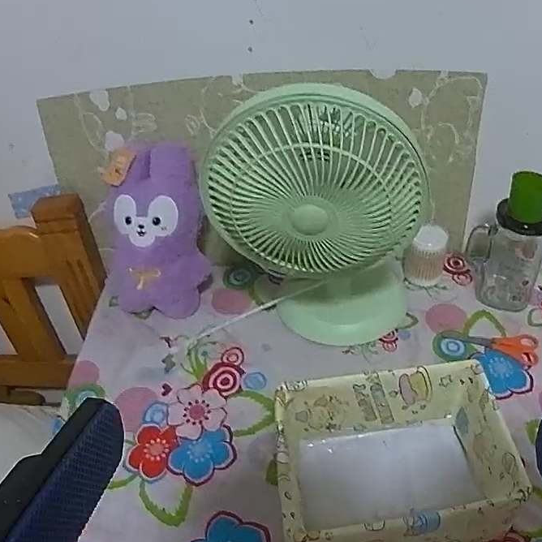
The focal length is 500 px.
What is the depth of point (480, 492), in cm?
42.5
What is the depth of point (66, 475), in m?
0.080
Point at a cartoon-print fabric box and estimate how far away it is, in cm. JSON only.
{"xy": [390, 463], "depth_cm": 46.3}
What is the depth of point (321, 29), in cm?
54.7
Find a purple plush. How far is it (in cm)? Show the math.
Position in the image: (160, 268)
Opposite edges: (154, 145), (161, 312)
Apparent size = √((161 - 154)² + (312 - 145)²) = 167 px
Actual size ≈ 21.6 cm
Distance = focal length · actual size / apparent size = 500 · 21.6 / 167 = 64.7 cm
